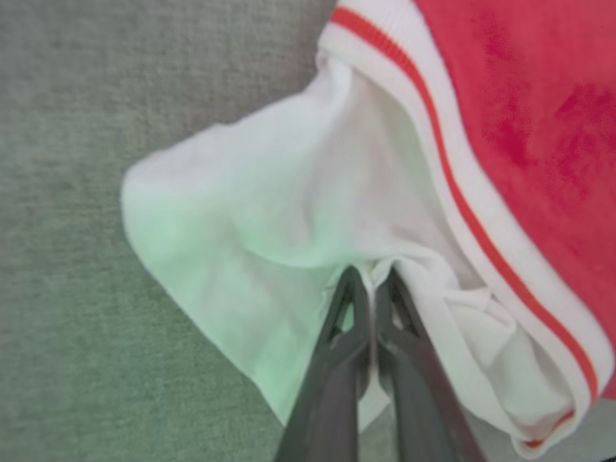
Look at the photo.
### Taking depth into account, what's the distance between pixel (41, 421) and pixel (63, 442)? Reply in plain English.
Straight line: 0.8 cm.

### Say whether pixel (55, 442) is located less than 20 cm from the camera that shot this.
yep

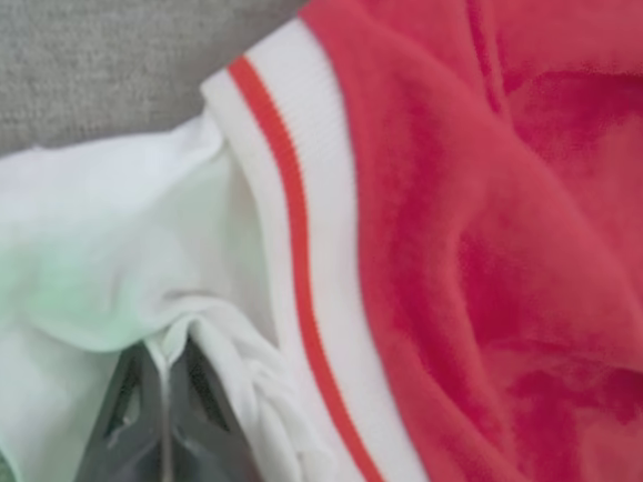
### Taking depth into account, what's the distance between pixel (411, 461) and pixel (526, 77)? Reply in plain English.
Straight line: 7.9 cm.

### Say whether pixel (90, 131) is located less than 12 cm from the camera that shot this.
yep

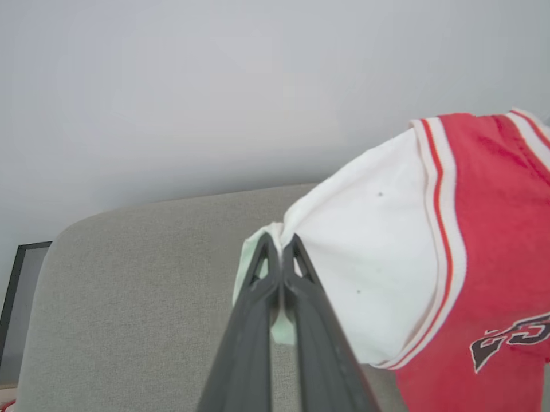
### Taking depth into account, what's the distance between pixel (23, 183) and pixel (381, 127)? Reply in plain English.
Straight line: 66.6 cm.

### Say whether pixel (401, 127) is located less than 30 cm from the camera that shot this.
nope

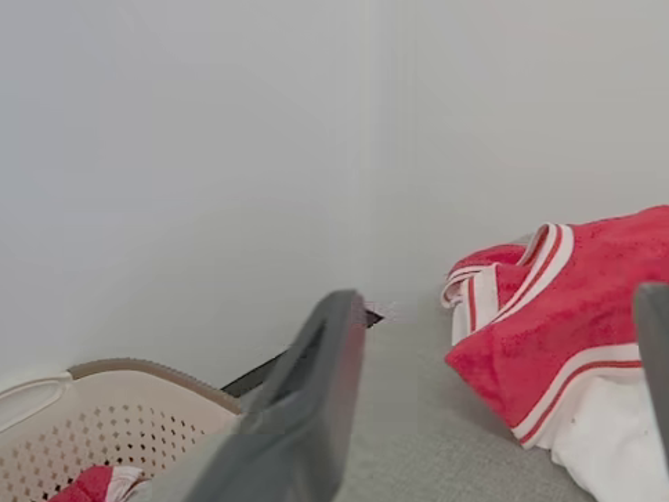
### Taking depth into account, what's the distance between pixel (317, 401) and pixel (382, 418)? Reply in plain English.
Straight line: 28.2 cm.

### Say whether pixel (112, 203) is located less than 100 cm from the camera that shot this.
yep

